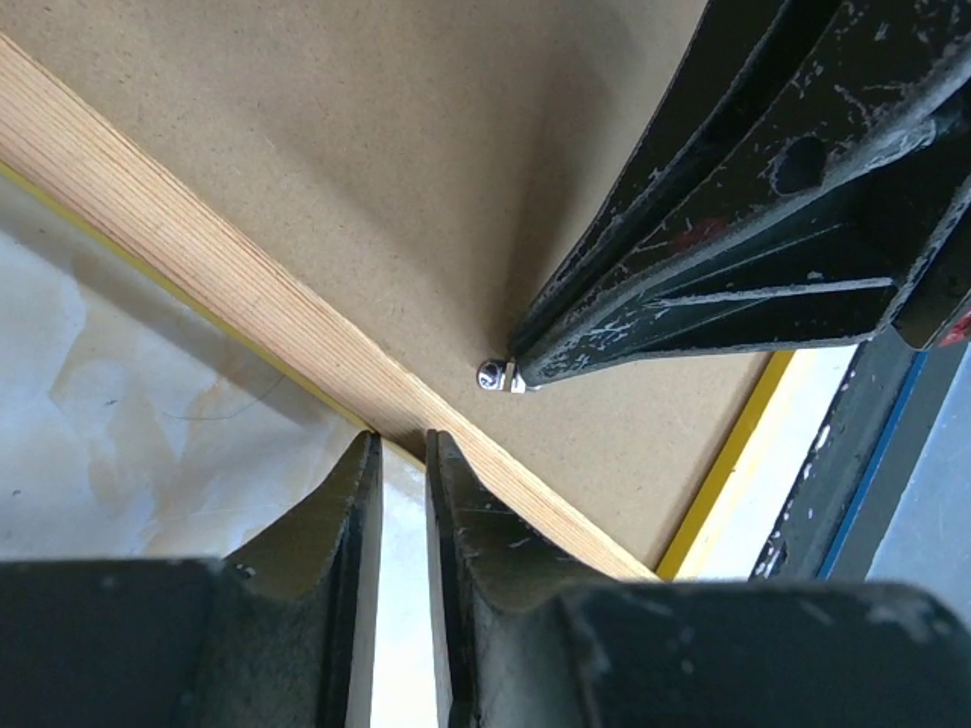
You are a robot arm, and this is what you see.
How long is a straight line from the fingertips to the brown backing board located at [402, 132]?
7.0 centimetres

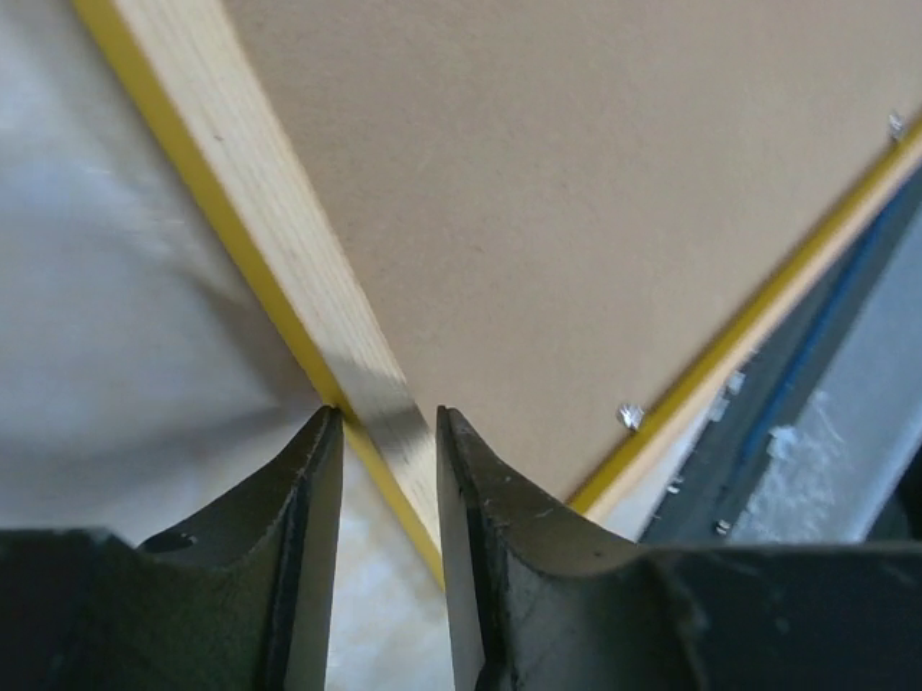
How long is a straight line from the fingertips to the brown backing board located at [576, 159]?
9.3 centimetres

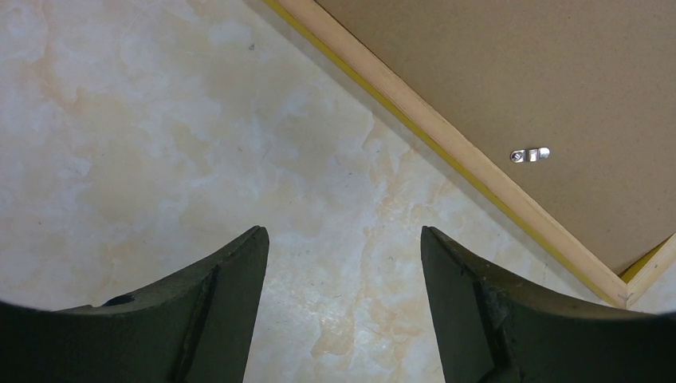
How long is a straight line from the fingertips to the brown backing board located at [543, 73]?
17.6 centimetres

